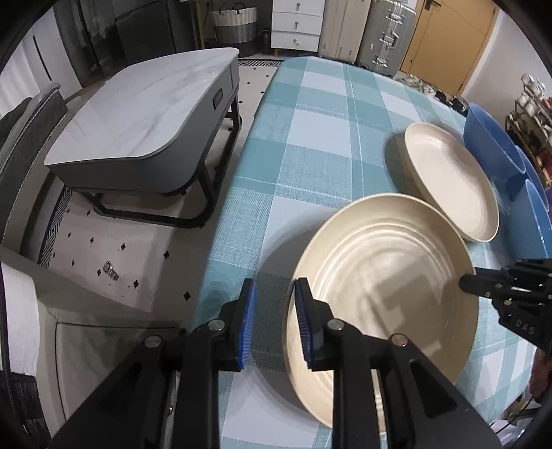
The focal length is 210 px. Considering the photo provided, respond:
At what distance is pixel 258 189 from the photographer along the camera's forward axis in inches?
7.72

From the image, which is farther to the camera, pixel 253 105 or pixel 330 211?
pixel 253 105

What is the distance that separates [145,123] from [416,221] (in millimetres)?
534

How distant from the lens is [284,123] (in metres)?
0.237

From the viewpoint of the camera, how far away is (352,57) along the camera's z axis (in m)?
1.110

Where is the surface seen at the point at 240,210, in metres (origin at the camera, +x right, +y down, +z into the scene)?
(-0.030, -0.017, 0.186)

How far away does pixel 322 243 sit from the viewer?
151 millimetres

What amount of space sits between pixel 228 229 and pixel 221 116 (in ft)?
1.775

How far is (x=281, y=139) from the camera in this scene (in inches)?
8.85

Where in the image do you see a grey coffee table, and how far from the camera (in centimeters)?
(145, 117), 38.6 centimeters

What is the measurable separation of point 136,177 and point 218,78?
1.152ft

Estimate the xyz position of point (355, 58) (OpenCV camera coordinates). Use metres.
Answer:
(0.610, -1.276, 1.108)

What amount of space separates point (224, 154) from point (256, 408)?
0.796 meters

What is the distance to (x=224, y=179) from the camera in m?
0.725

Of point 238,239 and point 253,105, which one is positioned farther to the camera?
point 253,105

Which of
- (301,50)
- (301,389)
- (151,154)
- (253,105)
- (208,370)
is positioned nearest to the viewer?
(208,370)

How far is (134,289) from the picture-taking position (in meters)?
0.556

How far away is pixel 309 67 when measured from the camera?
0.319 metres
